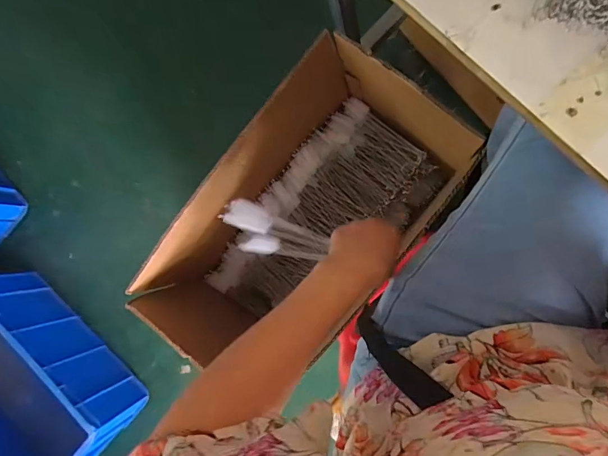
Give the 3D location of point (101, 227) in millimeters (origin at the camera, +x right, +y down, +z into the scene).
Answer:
(-577, -1, 1173)

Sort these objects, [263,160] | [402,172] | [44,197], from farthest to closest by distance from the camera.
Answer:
[44,197]
[402,172]
[263,160]

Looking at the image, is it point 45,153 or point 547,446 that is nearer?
point 547,446

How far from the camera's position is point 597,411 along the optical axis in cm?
19.0

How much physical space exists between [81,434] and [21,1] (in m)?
1.438

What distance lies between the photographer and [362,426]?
32.8cm

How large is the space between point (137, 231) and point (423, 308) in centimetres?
97.6

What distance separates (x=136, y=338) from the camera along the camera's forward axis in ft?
3.699

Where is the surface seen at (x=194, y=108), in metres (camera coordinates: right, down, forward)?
(-0.284, -0.313, 1.062)

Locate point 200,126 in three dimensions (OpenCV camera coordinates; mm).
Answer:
(-273, -270, 1078)

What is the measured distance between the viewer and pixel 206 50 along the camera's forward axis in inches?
40.85

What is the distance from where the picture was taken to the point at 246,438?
0.276m

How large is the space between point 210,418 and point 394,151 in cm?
64.7

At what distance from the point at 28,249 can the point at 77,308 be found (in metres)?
0.214

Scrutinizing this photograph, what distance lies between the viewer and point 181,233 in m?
0.658

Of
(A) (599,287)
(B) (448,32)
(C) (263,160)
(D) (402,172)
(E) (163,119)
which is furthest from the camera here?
(E) (163,119)

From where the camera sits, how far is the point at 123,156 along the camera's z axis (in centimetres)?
119.5

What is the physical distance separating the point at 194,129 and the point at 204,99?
0.083 meters

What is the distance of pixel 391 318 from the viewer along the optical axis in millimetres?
394

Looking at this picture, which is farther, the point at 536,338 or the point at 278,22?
the point at 278,22

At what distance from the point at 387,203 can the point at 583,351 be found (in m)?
0.540

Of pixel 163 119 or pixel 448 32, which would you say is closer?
pixel 448 32

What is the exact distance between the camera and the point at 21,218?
121.8 centimetres
